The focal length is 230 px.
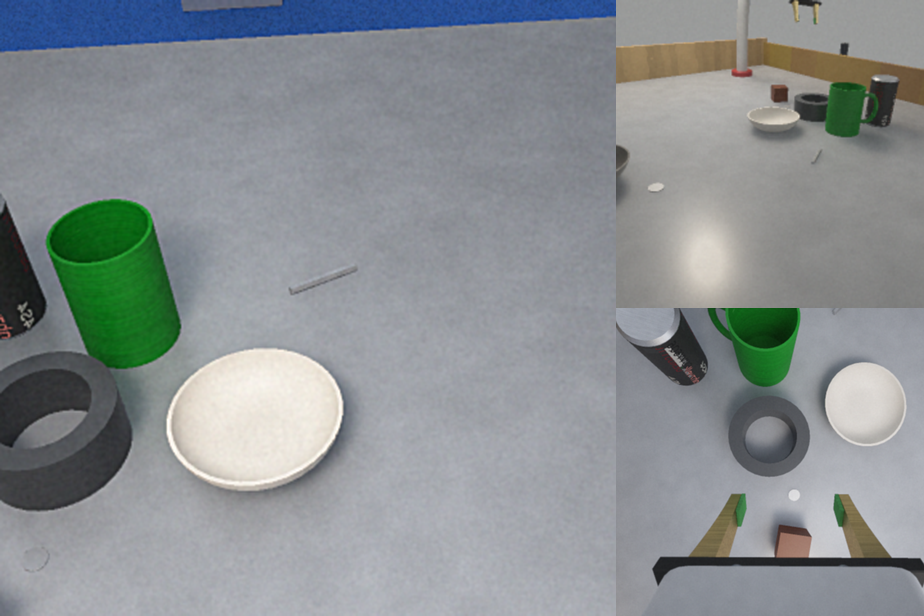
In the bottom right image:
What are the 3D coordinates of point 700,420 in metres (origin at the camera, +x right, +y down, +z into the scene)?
(-0.107, -0.064, 0.362)

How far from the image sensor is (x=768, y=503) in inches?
14.17

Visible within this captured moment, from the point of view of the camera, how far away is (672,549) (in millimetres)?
357

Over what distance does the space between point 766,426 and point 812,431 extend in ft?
0.247

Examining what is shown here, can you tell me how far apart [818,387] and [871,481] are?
177mm

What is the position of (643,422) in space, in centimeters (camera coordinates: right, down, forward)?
(-19.0, -6.0, 36.0)

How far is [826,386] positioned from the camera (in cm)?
36.5

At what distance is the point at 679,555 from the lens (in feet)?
1.170

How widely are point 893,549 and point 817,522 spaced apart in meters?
0.137

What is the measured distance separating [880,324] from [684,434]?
14.56 inches

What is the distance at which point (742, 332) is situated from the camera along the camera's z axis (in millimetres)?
328

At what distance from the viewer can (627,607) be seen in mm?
354

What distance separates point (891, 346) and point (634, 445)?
0.444 meters

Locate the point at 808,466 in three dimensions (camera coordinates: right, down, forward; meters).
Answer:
(0.063, 0.008, 0.362)

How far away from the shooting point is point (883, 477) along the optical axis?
36.3 centimetres

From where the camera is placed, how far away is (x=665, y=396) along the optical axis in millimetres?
362

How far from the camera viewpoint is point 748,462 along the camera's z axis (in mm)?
313
